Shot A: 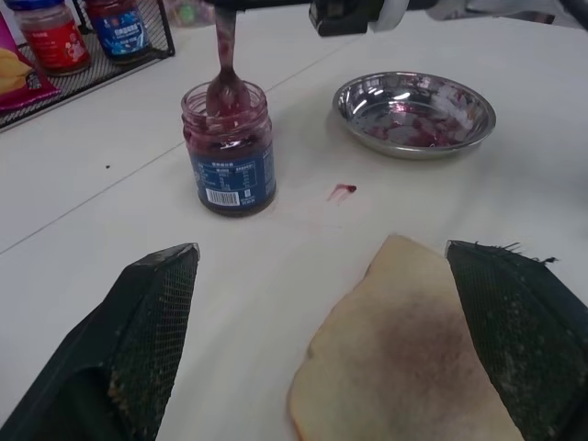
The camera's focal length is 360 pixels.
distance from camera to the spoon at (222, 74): 21.8 cm
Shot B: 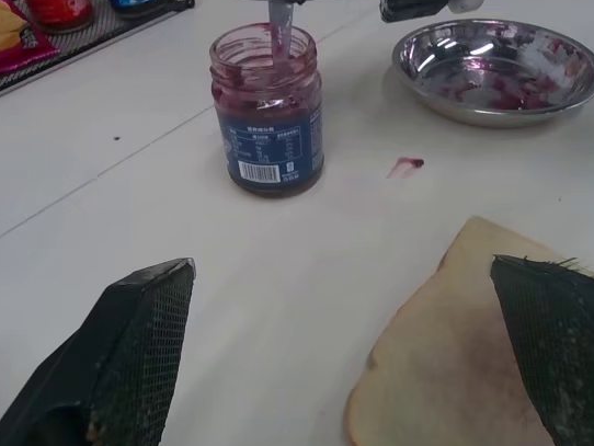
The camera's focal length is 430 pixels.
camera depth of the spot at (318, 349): 18.9 cm
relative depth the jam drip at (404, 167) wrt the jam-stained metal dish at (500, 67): -6.8 cm
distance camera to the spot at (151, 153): 29.9 cm
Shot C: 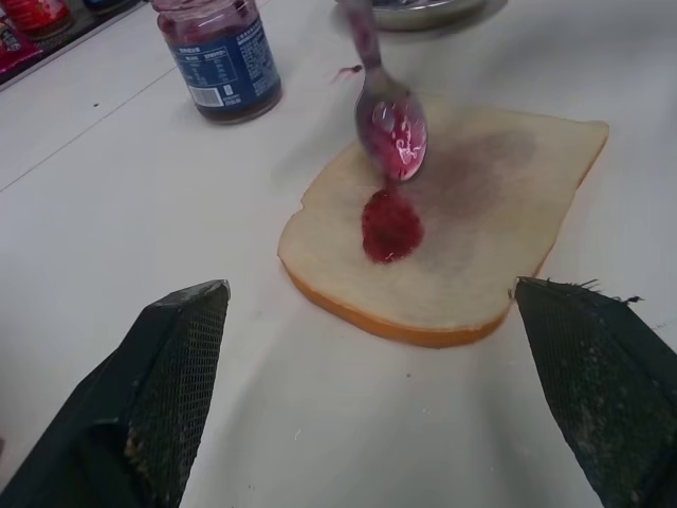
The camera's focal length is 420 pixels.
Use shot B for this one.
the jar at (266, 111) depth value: 21.2 cm
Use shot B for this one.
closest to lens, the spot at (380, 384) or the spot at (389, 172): the spot at (380, 384)
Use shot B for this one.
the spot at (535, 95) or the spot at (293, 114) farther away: the spot at (535, 95)
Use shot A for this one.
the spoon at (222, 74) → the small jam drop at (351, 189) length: 12.8 cm
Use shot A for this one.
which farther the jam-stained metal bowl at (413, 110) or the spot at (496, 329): the jam-stained metal bowl at (413, 110)
